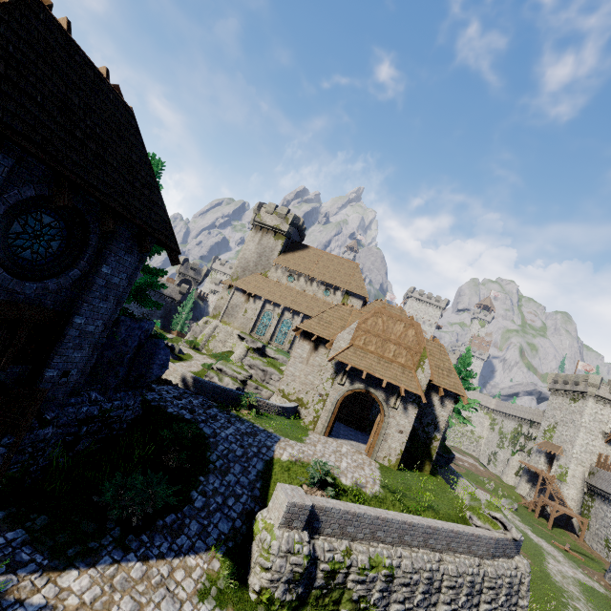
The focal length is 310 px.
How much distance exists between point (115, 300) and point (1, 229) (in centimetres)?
320

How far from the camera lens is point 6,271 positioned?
6.53 m

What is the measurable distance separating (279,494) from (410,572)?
654cm

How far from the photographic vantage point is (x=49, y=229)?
713 centimetres

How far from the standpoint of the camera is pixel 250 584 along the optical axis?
8.91 meters

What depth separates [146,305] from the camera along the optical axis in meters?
12.2

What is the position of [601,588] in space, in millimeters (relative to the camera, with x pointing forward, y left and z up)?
(28641, -27790, -26537)

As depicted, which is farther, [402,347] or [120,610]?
[402,347]

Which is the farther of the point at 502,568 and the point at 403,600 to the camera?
the point at 502,568

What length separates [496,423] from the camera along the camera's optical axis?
7675cm

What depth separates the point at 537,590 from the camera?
74.2 feet

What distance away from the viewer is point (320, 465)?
12781mm

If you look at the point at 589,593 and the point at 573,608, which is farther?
the point at 589,593

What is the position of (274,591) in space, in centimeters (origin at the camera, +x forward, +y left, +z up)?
(898, 91, -841)

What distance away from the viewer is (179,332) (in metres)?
57.9

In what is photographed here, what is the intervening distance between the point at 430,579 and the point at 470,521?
5485 mm

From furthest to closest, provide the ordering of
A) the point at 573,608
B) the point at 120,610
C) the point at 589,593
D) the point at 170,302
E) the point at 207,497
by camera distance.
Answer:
the point at 170,302
the point at 589,593
the point at 573,608
the point at 207,497
the point at 120,610

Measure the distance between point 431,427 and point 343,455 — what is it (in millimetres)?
8104

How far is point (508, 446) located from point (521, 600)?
217 feet

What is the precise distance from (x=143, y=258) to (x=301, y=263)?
38.8 meters

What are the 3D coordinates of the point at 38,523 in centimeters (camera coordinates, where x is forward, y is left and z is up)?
(718, 627, -512)

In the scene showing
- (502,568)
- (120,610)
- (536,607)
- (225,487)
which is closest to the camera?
(120,610)

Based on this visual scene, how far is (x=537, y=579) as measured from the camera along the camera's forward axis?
24.5 m
